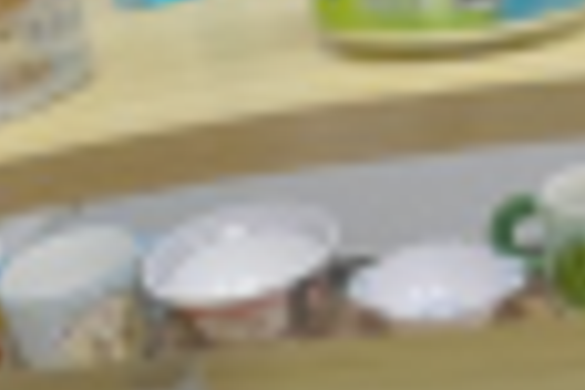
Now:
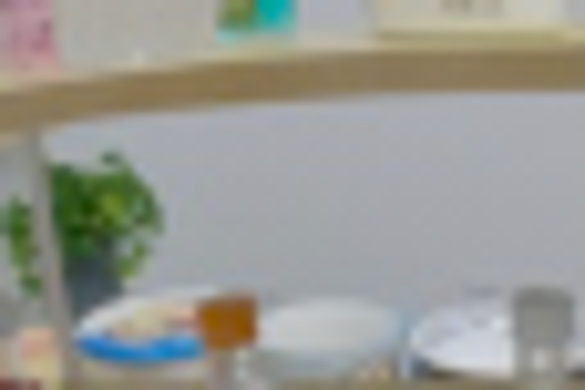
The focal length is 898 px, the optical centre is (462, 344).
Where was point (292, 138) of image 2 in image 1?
hidden
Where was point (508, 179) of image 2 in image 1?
hidden
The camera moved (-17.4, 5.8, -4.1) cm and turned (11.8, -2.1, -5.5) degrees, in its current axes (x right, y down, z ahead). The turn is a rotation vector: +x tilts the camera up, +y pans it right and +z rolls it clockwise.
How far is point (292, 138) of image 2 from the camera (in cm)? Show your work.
Match in image 1: hidden, so can't triangulate
Depth by eye ≈ 202.6 cm
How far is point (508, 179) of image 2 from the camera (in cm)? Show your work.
Match in image 1: hidden, so can't triangulate
Depth by eye ≈ 203.8 cm
